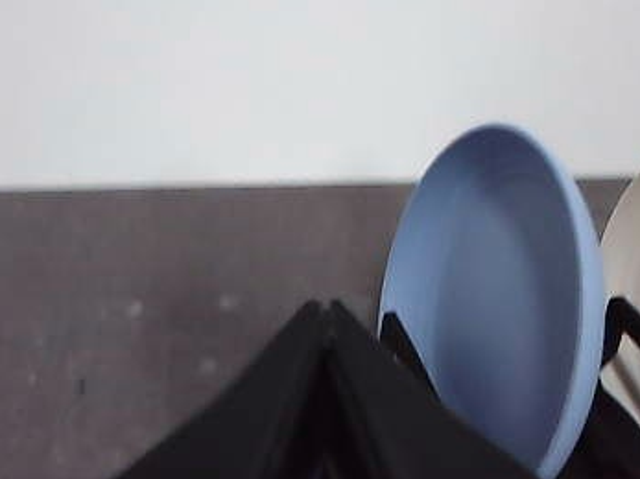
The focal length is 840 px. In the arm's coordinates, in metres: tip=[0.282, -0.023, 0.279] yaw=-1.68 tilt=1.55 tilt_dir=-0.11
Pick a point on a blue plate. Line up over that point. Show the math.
Blue plate: at (495, 288)
Going straight down, the gripper lands: below the picture
Gap right in the picture ≈ 0.101 m
Gap up in the picture ≈ 0.279 m
Picture right, in the arm's axes = (cos(yaw), sin(yaw)) = (cos(-1.68), sin(-1.68)) = (-0.109, -0.994)
Picture up, in the arm's axes = (-sin(yaw), cos(yaw)) = (0.994, -0.109)
Move = gap right × picture right + gap up × picture up = 0.101 × (-0.109, -0.994) + 0.279 × (0.994, -0.109) = (0.266, -0.131) m
Target = tip + move = (0.282, -0.023) + (0.266, -0.131) = (0.548, -0.154) m
Length of the move = √(0.266² + (-0.131)²) = 0.297 m
Lined up before moving (within 0.02 m)? 0.297 ≥ 0.02, so no
